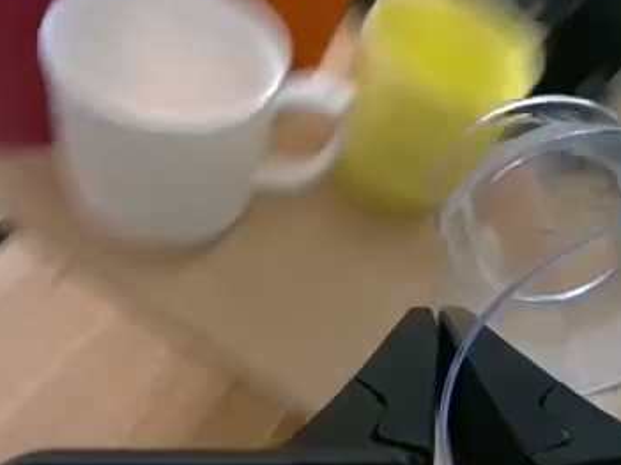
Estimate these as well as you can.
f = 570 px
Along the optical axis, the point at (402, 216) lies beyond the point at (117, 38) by 0.083 m.
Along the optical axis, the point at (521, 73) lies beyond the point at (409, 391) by 0.215 m.
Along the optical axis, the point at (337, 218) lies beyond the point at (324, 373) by 0.054 m.
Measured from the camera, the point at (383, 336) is 0.283 m away.
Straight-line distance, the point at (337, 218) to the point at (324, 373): 0.091 m.
